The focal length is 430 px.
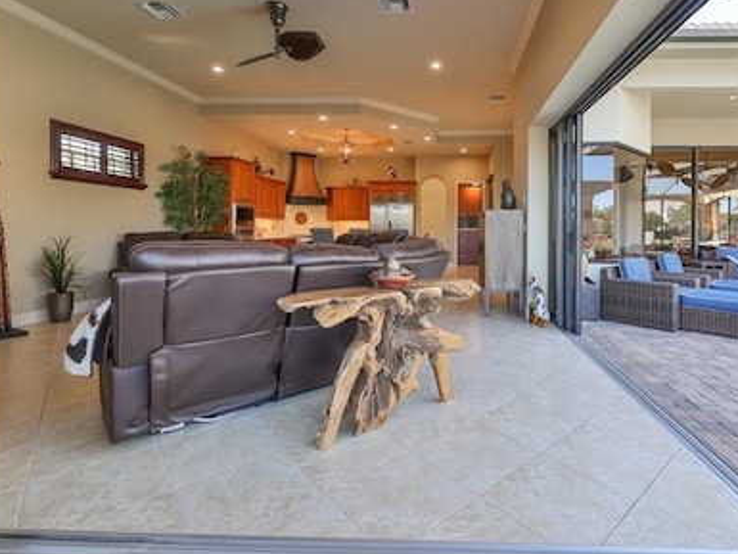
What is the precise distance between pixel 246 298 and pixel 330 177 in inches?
364

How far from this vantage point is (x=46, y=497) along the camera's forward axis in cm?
209

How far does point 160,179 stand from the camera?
22.5 ft

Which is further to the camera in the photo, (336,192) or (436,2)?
(336,192)

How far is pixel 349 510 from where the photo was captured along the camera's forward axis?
70.5 inches

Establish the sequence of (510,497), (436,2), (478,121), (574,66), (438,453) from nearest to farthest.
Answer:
(510,497) → (438,453) → (574,66) → (436,2) → (478,121)

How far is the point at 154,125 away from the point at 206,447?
18.3 feet

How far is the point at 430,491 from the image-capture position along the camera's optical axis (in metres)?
1.86

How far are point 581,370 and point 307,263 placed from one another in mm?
2185

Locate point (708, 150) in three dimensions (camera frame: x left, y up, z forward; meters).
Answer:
(-6.67, 2.47, 7.26)

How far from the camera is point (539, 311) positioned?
183 inches

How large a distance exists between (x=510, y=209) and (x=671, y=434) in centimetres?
339

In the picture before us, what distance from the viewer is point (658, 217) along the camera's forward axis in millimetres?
7761

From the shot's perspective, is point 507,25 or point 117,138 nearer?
point 507,25

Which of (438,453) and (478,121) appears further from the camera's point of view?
(478,121)

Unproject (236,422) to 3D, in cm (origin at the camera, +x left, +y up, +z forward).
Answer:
(69, -79, 269)

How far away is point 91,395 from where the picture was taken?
10.5ft

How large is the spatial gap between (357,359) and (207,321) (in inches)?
32.7

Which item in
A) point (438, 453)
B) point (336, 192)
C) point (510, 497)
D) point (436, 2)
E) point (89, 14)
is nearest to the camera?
point (510, 497)

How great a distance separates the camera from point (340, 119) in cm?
743

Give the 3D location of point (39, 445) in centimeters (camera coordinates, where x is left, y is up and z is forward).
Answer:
(157, -80, 257)

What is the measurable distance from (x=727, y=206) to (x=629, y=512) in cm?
899

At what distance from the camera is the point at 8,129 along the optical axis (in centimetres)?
476
